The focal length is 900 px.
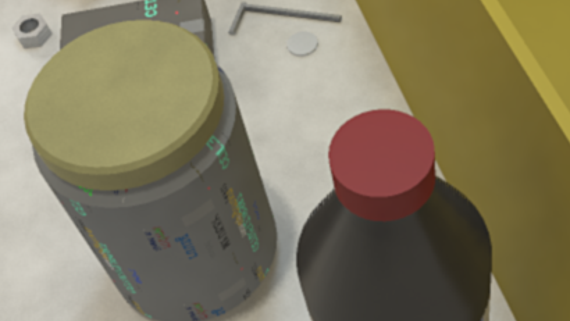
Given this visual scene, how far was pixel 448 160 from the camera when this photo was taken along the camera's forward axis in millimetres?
448

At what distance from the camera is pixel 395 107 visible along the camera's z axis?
0.50 m

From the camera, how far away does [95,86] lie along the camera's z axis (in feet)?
1.20

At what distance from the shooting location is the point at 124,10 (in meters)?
0.54

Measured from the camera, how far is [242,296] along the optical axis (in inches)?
17.32

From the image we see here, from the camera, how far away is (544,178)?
12.14 inches

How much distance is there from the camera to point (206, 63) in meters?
0.36

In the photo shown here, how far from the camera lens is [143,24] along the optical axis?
38.1 centimetres
